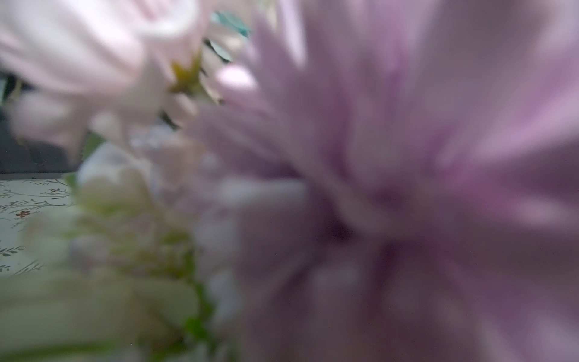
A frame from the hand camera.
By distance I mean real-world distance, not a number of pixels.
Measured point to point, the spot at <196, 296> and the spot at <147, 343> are 2.1 cm apart.
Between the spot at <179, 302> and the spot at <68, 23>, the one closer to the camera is the spot at <68, 23>.
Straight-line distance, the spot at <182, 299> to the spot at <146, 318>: 1.2 cm.
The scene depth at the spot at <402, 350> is 5.1 cm.
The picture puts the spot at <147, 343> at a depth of 6.8 cm.
